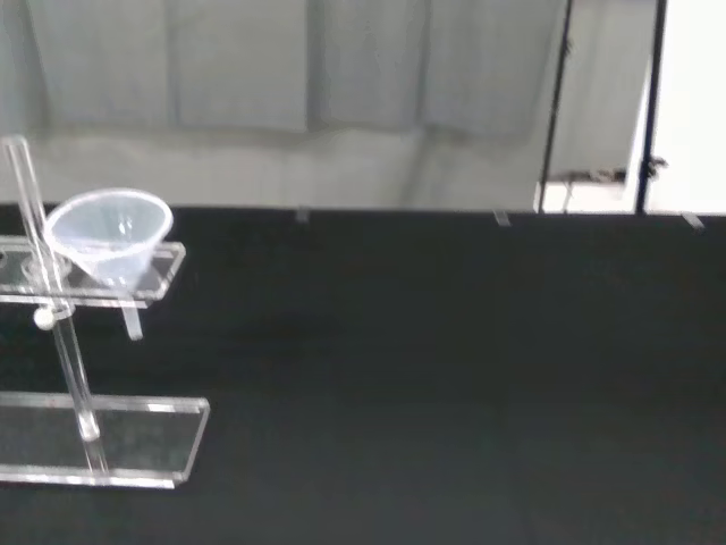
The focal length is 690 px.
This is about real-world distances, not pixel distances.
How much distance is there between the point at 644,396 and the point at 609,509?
0.530ft

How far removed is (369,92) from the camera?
4.288ft

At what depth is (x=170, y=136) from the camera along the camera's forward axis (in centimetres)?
134.1

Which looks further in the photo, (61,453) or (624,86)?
(624,86)

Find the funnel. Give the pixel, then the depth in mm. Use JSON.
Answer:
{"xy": [110, 234], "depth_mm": 538}

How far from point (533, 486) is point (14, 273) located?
457 millimetres

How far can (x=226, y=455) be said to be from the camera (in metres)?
0.626

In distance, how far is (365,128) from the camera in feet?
4.436

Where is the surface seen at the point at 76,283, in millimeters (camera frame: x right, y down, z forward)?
(-216, 7, 522)

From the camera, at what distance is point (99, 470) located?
603mm

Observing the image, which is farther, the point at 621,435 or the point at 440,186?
the point at 440,186

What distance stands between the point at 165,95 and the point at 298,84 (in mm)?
247

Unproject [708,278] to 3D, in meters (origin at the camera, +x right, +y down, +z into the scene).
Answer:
(0.444, 0.007, 0.907)

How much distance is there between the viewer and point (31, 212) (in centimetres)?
51.0

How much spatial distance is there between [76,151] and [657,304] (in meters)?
1.079

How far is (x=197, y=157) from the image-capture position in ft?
4.487

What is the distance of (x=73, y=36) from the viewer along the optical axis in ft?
4.033

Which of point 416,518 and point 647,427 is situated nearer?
point 416,518
